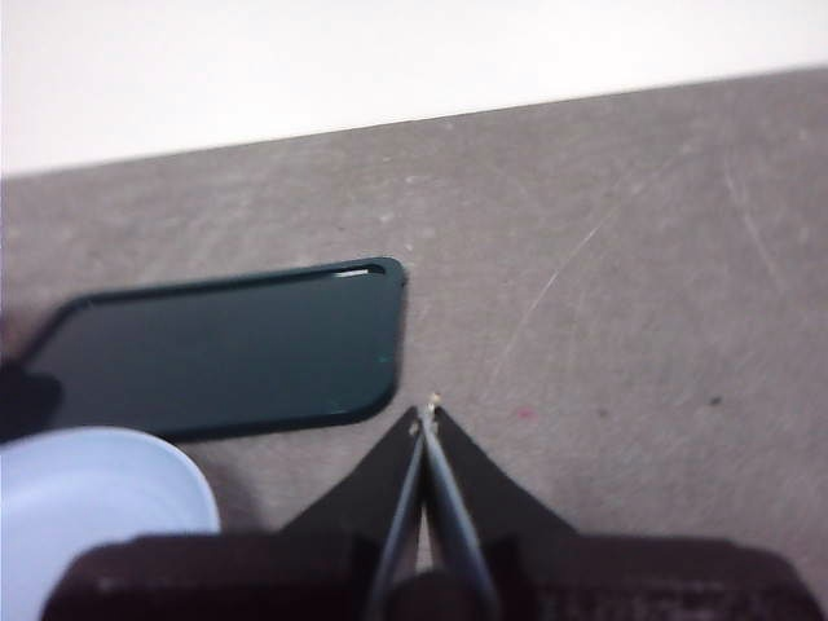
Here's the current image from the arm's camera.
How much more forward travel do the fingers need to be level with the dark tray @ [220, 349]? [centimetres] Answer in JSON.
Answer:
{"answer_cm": 22.4}
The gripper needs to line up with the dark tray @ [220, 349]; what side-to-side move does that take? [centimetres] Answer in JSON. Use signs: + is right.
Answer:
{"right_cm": -12.6}
